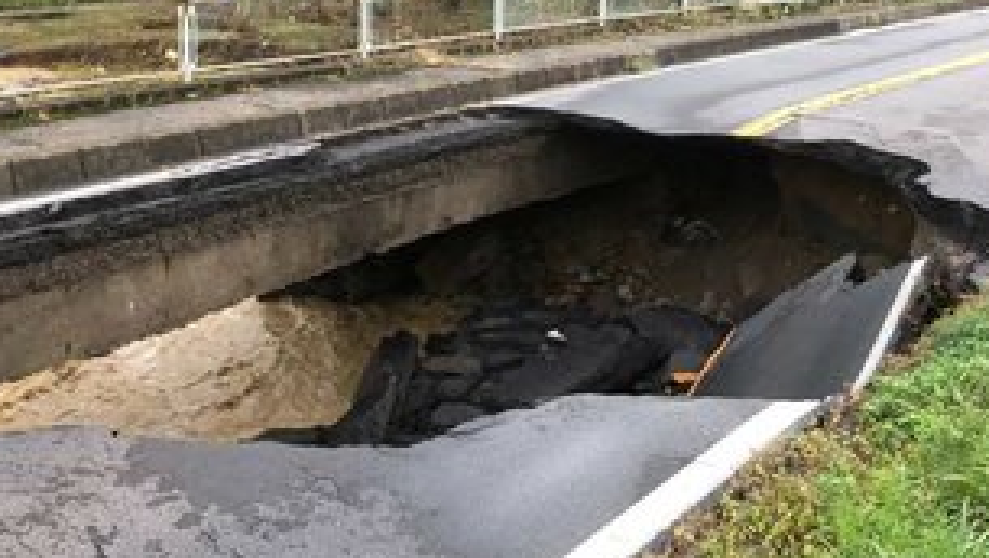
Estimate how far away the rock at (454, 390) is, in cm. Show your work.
Endpoints: (435, 386), (475, 386)
True size ≈ 29.9 cm
Apparent size = 475 - 435 = 40 px
Focal length ≈ 1220 px
Distance = focal length · true size / apparent size = 1220 · 29.9 / 40 = 912.0 cm
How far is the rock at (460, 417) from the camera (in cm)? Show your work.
Endpoints: (431, 425), (479, 406)
True size ≈ 36.5 cm
Apparent size = √((479 - 431)² + (425 - 406)²) = 52 px
Distance = focal length · true size / apparent size = 1220 · 36.5 / 52 = 856.3 cm
